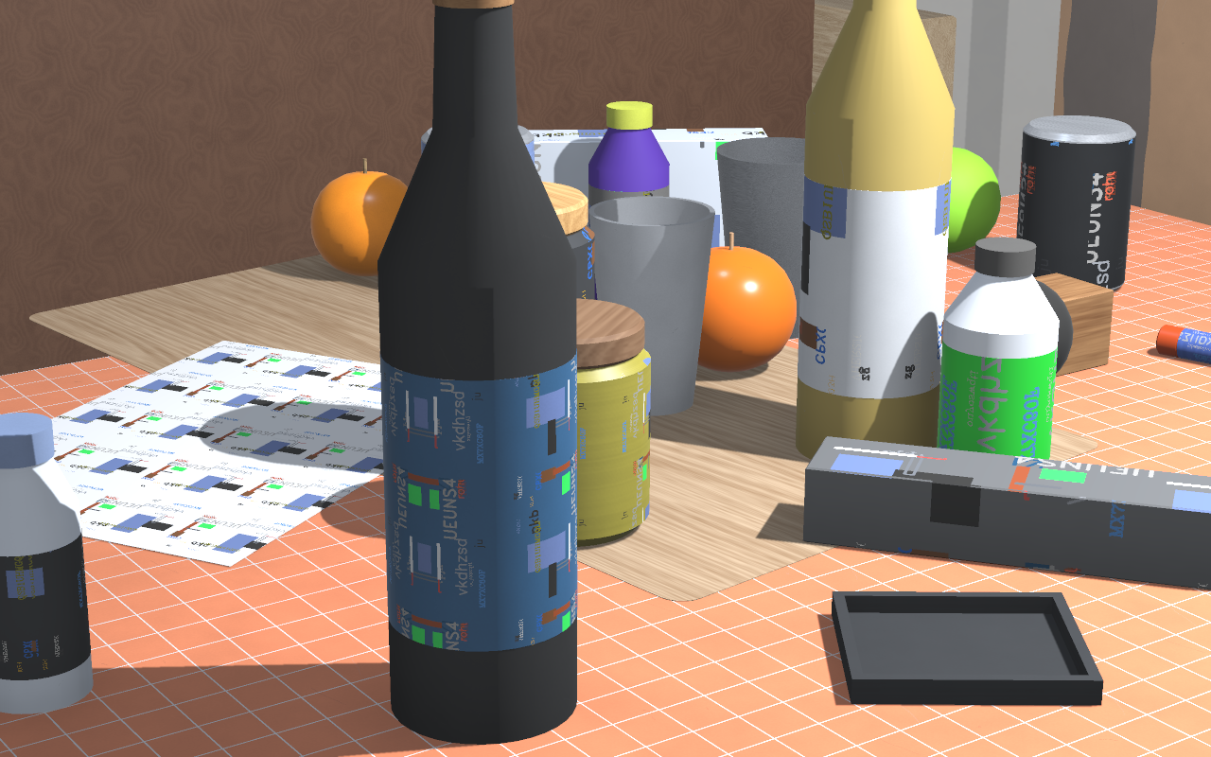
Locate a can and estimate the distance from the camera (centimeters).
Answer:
(1078,196), 144.2 centimeters

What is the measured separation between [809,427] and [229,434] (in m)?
0.32

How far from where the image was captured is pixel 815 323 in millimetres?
1143

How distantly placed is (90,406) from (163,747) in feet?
1.40

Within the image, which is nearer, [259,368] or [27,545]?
[27,545]

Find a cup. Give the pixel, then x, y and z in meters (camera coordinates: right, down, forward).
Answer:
[658, 282], at (0.029, -0.053, 1.201)

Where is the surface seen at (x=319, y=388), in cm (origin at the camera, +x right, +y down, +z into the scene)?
(-16.7, 0.6, 127.7)

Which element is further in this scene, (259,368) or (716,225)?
(716,225)

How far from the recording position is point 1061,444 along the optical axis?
1.19 meters

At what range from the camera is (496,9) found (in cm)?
79.7

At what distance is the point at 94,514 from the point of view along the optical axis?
3.569 ft

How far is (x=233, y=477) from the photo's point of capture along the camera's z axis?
113.8 cm

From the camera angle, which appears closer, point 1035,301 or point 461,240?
point 461,240

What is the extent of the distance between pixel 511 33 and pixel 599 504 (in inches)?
11.82

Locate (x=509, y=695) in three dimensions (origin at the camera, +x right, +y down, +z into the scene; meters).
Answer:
(-0.037, 0.124, 0.855)

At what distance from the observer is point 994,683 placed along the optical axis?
89.0 centimetres

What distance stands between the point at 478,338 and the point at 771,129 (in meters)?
1.26

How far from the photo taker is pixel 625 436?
1038 mm

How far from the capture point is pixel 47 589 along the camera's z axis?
87.0 cm
